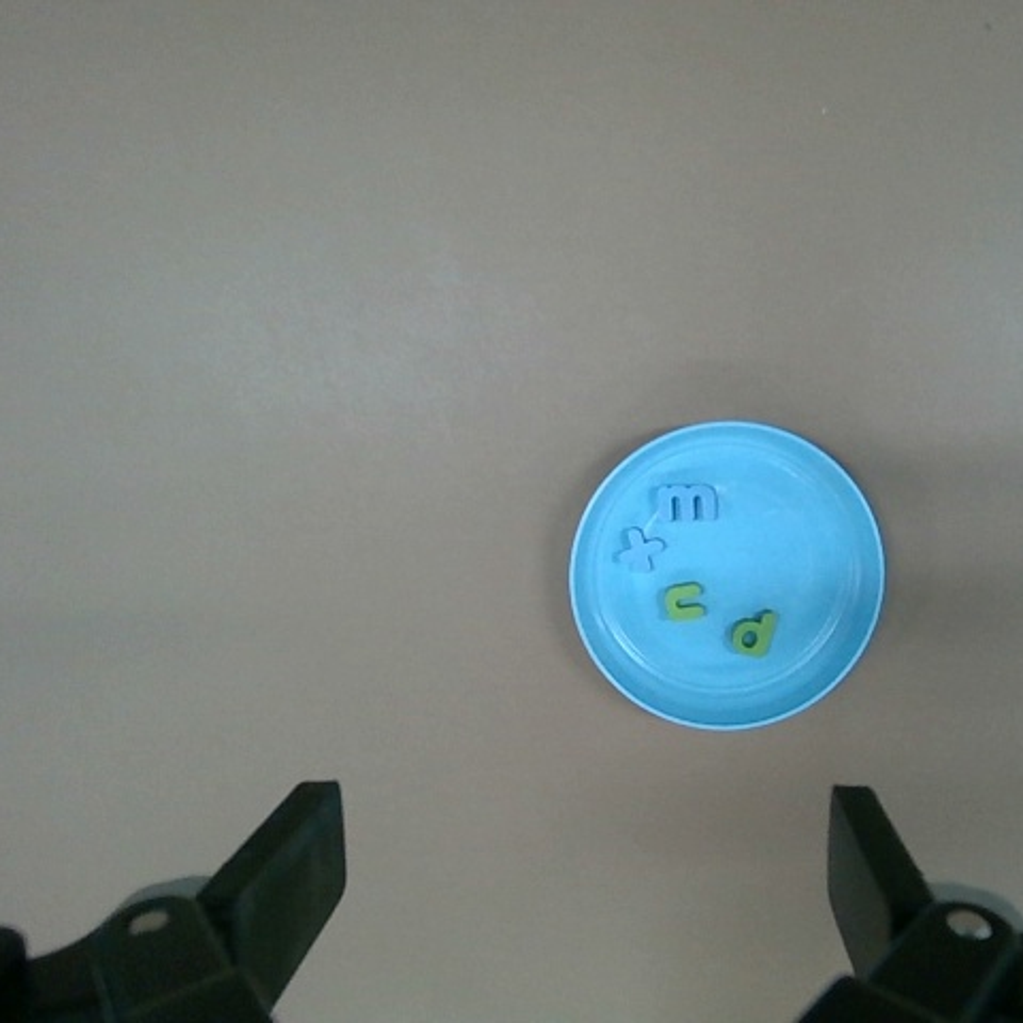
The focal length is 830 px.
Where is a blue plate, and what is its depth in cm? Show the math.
Location: (727, 574)
Endpoints: (570, 575), (883, 575)
Size in the image = 883 - 570 = 313 px
Actual size ≈ 19.9 cm
Depth = focal length × actual size / size in the image = 830 × 19.9 / 313 = 52.8 cm
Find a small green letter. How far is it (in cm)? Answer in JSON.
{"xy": [676, 597], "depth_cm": 53.8}
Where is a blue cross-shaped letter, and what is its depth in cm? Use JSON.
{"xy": [642, 548], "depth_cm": 53.8}
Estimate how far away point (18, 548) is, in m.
0.540
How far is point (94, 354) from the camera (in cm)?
52.3
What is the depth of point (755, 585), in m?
0.545
